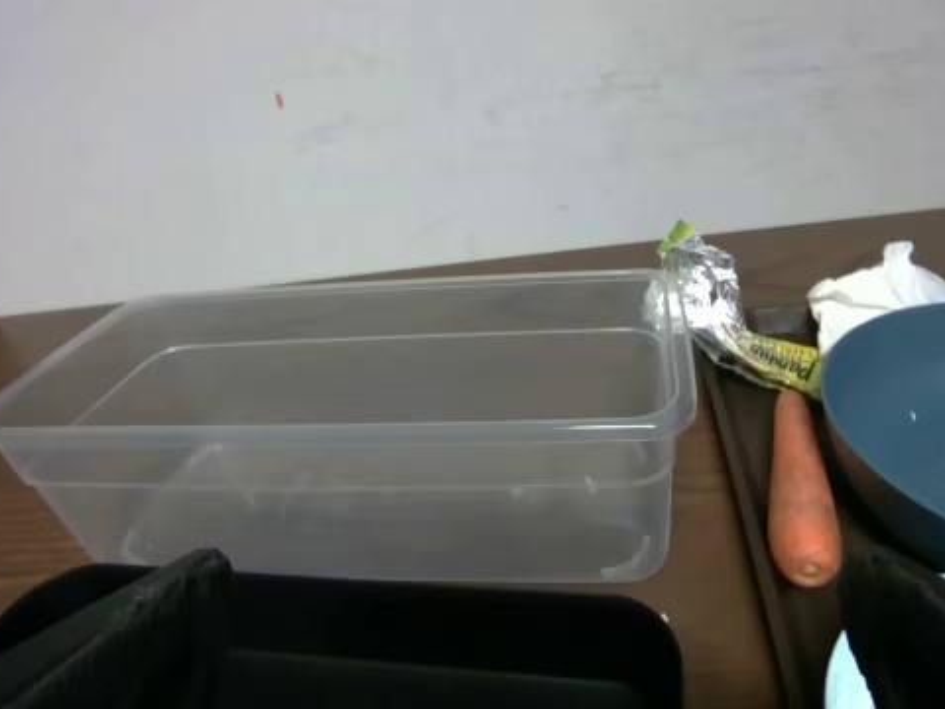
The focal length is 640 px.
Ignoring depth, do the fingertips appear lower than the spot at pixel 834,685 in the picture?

no

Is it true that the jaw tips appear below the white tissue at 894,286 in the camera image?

yes

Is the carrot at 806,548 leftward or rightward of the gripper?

right

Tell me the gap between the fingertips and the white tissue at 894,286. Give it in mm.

413

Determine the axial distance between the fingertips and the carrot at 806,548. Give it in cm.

12.5

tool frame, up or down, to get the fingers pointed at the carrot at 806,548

down

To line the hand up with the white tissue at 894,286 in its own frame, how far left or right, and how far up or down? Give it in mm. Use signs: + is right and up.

(235, -73)

